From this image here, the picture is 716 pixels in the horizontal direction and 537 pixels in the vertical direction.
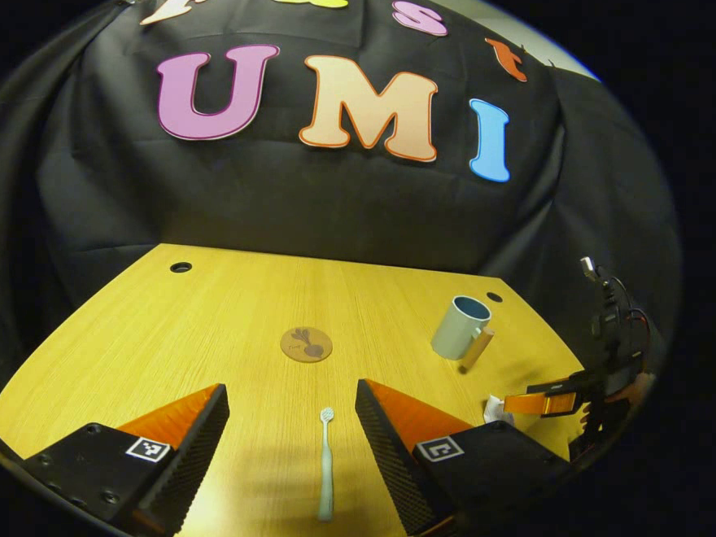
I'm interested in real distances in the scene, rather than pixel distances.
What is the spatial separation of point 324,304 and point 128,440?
1.462 ft

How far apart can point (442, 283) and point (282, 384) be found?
53.1 centimetres

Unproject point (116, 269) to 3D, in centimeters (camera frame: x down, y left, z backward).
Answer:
(-0.4, 65.8, -49.3)

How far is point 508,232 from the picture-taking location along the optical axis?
0.748 meters

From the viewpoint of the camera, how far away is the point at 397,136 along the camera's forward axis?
557mm

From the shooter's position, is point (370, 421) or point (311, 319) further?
point (311, 319)

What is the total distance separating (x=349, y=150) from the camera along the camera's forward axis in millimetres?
556

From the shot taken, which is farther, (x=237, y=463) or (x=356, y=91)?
(x=356, y=91)

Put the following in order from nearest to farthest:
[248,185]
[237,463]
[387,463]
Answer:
[387,463]
[237,463]
[248,185]

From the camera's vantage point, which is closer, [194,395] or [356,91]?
[194,395]

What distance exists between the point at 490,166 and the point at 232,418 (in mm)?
853

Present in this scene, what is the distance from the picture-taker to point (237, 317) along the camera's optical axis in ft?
1.291

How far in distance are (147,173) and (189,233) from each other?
0.223 m

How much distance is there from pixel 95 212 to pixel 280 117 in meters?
0.558

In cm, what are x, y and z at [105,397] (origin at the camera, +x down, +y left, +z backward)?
(18.5, 29.6, -16.5)

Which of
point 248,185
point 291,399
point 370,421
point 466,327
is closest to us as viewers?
point 370,421

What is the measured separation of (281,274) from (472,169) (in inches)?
23.74

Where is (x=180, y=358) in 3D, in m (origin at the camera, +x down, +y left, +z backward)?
(0.142, 0.237, -0.276)

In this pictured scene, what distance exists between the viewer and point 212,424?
91 millimetres

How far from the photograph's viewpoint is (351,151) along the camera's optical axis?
0.558 metres

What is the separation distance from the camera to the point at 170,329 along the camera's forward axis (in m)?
0.320

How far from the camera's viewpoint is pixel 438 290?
64.4cm

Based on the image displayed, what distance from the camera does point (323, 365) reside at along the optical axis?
34.0 cm
